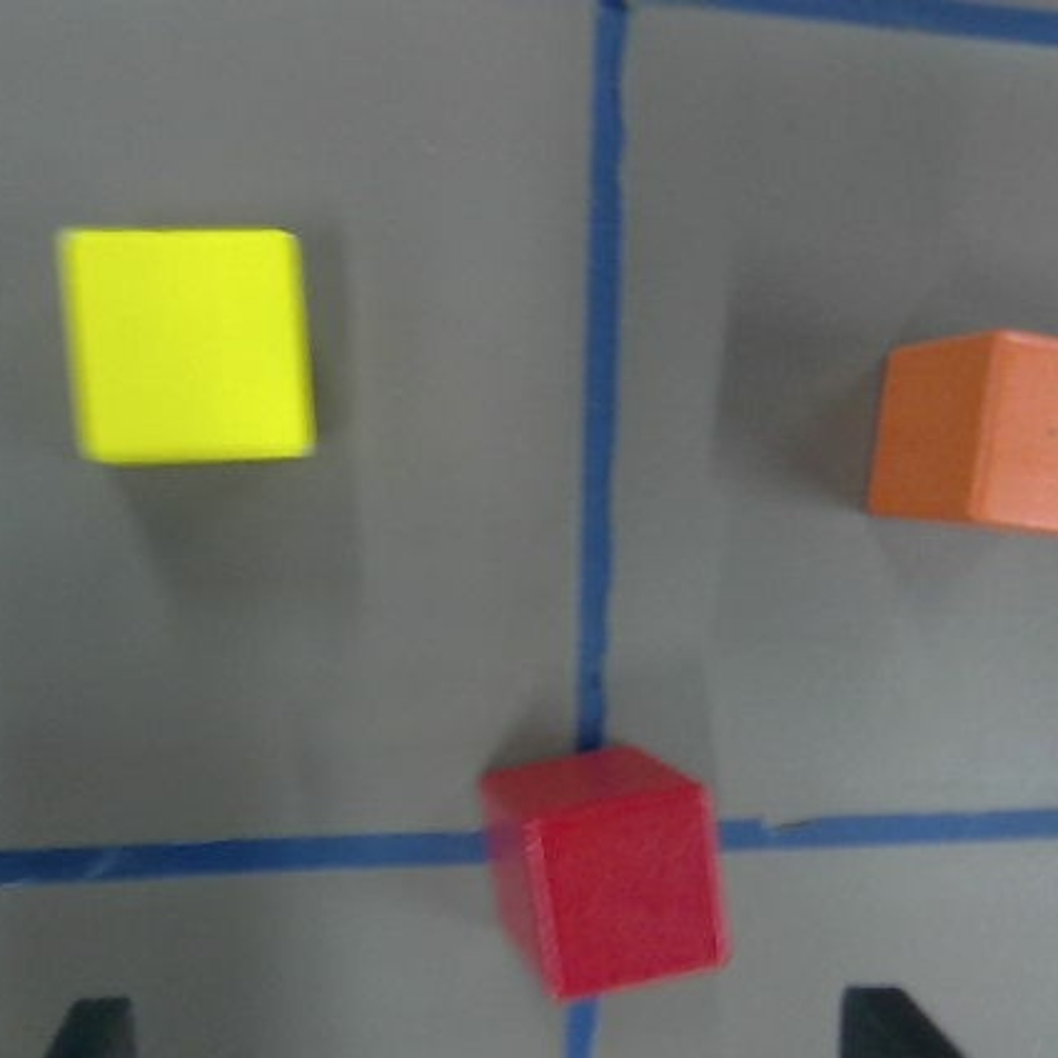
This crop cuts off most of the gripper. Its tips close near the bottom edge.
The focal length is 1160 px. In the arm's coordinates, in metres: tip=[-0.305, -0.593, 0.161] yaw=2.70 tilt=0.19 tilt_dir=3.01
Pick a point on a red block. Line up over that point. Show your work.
Red block: at (607, 842)
Spot straight below the gripper: (334, 779)
Offset right in the image: about 0.061 m
Offset up in the image: about -0.010 m
Image right, in the arm's axes = (cos(yaw), sin(yaw)) = (cos(2.70), sin(2.70)) = (-0.904, 0.427)
Image up, in the arm's axes = (-sin(yaw), cos(yaw)) = (-0.427, -0.904)
Move = offset right * image right + offset up * image up = 0.061 * (-0.904, 0.427) + (-0.010) * (-0.427, -0.904) = (-0.051, 0.035) m
Target = tip + move = (-0.305, -0.593) + (-0.051, 0.035) = (-0.356, -0.558) m
Distance to move = sqrt((-0.051)^2 + 0.035^2) = 0.062 m
Lined up before moving (within 0.02 m)? 0.062 >= 0.02, so no
